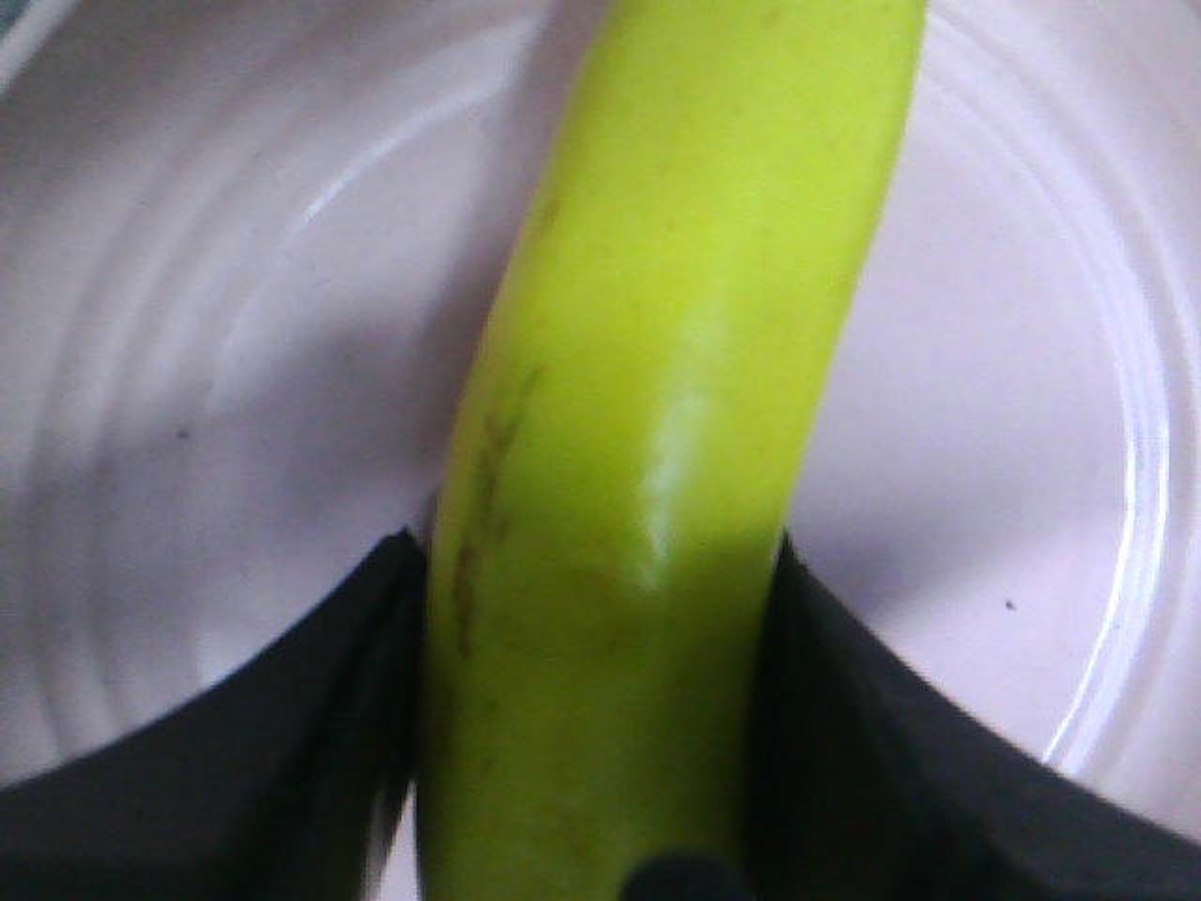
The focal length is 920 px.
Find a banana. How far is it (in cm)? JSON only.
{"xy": [644, 393], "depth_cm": 8.8}
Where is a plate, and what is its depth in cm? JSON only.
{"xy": [265, 198], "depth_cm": 11.5}
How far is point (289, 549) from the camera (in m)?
0.125
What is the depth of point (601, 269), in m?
0.089
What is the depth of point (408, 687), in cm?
10.2
